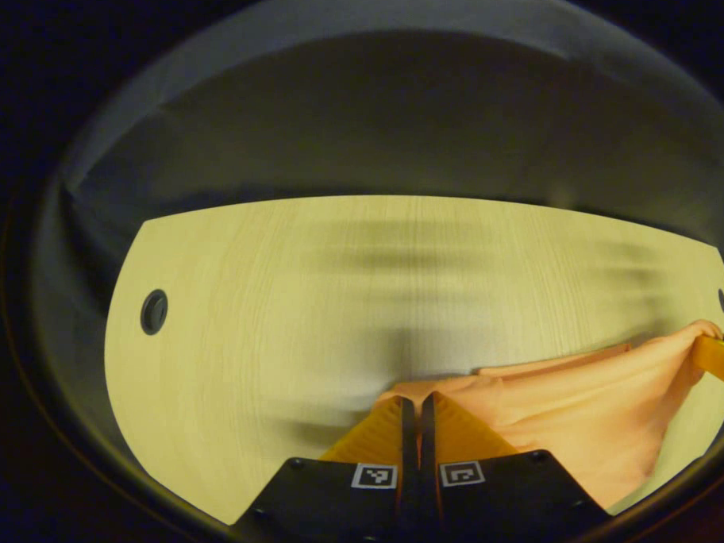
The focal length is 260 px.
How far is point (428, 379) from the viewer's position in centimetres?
18.7

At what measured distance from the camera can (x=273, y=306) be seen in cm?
24.0

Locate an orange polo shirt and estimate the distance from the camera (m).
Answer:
(581, 393), 0.138 m

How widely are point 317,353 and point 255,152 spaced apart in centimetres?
24.0

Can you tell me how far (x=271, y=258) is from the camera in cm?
27.1

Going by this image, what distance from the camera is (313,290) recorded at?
0.797 ft

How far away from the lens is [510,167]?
21.9 cm

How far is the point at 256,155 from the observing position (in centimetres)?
23.7

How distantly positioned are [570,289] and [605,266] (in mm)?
80

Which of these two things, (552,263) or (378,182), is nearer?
(552,263)

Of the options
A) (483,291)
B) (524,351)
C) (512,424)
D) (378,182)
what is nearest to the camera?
(512,424)

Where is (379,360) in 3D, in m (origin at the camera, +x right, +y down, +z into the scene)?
(0.012, 0.084, 0.202)

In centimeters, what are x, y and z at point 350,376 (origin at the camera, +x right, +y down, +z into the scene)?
(-1.3, 10.0, 19.7)

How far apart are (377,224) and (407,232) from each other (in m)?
0.035

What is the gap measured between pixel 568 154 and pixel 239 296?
15.36 inches

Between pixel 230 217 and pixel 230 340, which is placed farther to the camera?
pixel 230 217

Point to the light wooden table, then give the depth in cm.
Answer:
[263,306], 24.2 cm

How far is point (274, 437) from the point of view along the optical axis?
174 mm

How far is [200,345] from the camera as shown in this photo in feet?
0.748
